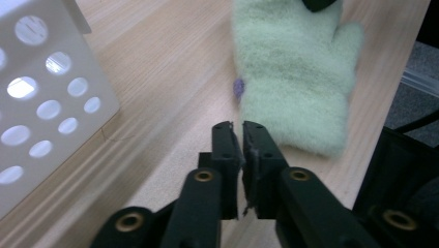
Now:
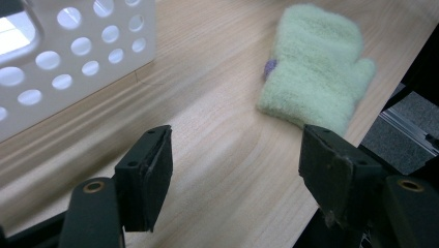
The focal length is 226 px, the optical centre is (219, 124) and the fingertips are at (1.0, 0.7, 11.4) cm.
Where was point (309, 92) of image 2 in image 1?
[291, 109]
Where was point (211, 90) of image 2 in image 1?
[189, 129]
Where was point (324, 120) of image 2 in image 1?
[319, 139]
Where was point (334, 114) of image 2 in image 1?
[328, 122]
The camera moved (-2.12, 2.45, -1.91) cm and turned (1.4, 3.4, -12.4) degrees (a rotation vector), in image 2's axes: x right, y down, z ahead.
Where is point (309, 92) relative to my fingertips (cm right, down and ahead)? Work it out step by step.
In image 1: (291, 109)
Lens distortion: small
Without the rotation = (291, 109) rotated by (-1.4, -3.4, 12.4) degrees = (277, 129)
Parallax in y = 129 - 92 = 37 px
Pixels from centre = 129 - 124 = 5 px
Depth = (focal length * move down - pixels from centre * move ahead) / parallax = (226 * 2.45 - 5 * (-1.91)) / 37 = (553.7 - (-9.55)) / 37 = 563.25 / 37 = 15.2 cm
Right of the camera = (x - centre x) * depth / focal length = (309 - 219) * 15.2 / 226 = 6.1 cm
Down from the camera = (y - centre y) * depth / focal length = (92 - 124) * 15.2 / 226 = -2.2 cm
From the fingertips = (right, down, depth) - fingertips = (6.1, -2.2, 15.2) - (1.0, 0.7, 11.4) = (5.1, -2.9, 3.8) cm
Between the fingers? no
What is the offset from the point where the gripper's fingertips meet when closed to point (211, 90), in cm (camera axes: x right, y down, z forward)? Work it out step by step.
In image 1: (189, 129)
Lens distortion: small
Without the rotation = (189, 129) rotated by (-1.4, -3.4, 12.4) degrees = (174, 126)
Parallax in x = 174 - 211 = -37 px
Pixels from centre = 174 - 219 = -45 px
Depth = (focal length * move right - pixels from centre * move ahead) / parallax = (226 * (-2.12) - (-45) * (-1.91)) / (-37) = (-479.12 - 85.95) / (-37) = -565.07 / (-37) = 15.3 cm
Right of the camera = (x - centre x) * depth / focal length = (211 - 219) * 15.3 / 226 = -0.5 cm
Down from the camera = (y - centre y) * depth / focal length = (90 - 124) * 15.3 / 226 = -2.3 cm
From the fingertips = (right, down, depth) - fingertips = (-0.5, -2.3, 15.3) - (1.0, 0.7, 11.4) = (-1.5, -3.0, 3.9) cm
Between the fingers? no
